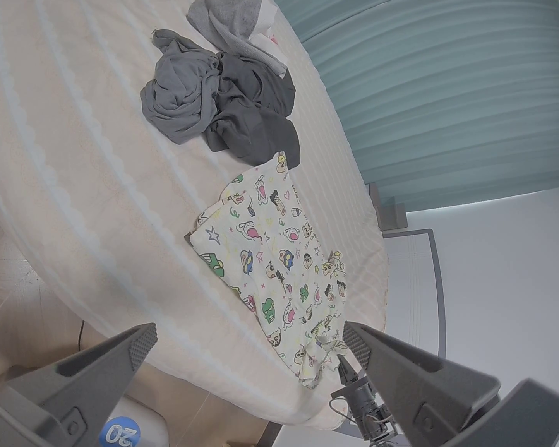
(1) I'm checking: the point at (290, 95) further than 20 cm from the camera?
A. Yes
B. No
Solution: A
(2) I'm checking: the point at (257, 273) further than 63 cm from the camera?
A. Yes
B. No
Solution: B
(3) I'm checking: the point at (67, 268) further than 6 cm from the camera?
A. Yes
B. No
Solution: A
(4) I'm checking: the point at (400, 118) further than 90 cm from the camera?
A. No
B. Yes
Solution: B
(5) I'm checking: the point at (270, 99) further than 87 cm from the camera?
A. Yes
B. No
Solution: B
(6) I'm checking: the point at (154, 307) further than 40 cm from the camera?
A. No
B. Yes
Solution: A
